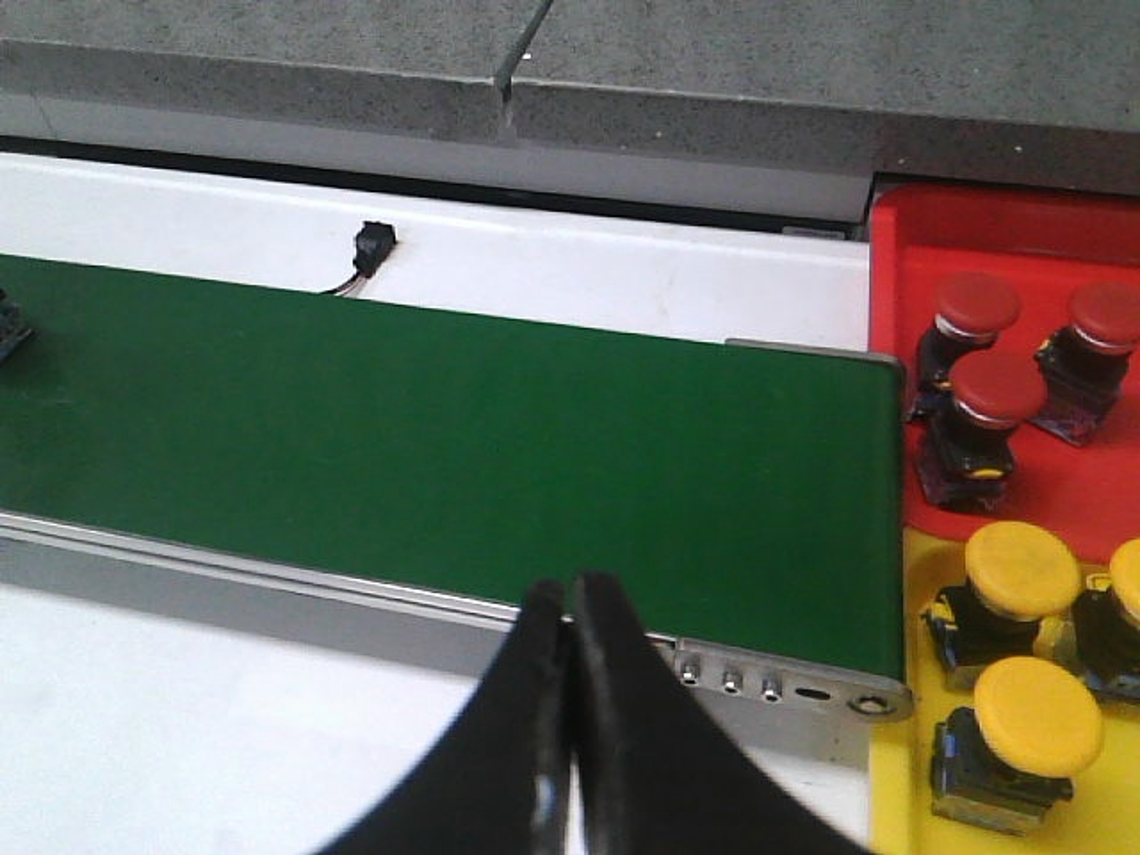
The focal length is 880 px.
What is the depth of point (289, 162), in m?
0.626
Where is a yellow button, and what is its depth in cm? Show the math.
Location: (1039, 720)
Edge pixels: (977, 717), (1101, 717)
Size in the image = 1101 − 977 = 124 px
Actual size ≈ 3.7 cm
Depth = focal length × actual size / size in the image = 880 × 3.7 / 124 = 26.3 cm
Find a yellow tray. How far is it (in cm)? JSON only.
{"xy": [1098, 823], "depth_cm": 32.4}
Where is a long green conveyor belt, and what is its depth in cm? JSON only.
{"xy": [476, 455], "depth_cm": 37.0}
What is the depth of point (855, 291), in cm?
52.3
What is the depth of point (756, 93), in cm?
49.4
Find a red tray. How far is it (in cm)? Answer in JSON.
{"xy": [1051, 241], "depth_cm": 51.7}
